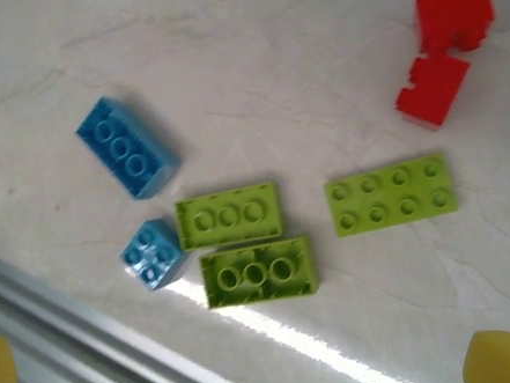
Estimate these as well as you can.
Relative to my fingers, the lime green brick at 409,191 is on my right.
The TCP, moving up or down in the tool frame to center on the red lego at 456,17, needs to go 50 millimeters up.
For the fingers to line up with the red lego at 456,17, the hand should shift 103 millimeters to the right.
The distance between the lens and the red lego at 456,17 is 211 millimeters.
